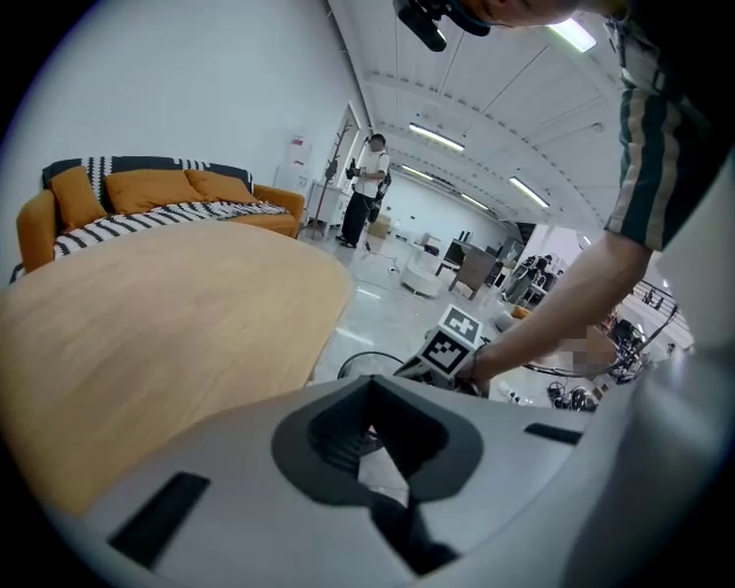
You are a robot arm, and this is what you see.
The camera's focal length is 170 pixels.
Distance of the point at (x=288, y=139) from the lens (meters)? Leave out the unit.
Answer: 1.439
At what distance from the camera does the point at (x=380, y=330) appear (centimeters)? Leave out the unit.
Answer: 103.1
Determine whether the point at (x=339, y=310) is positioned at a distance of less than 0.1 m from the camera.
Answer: no
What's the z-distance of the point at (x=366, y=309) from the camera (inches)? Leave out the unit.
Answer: 46.7
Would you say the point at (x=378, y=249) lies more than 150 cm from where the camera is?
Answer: yes
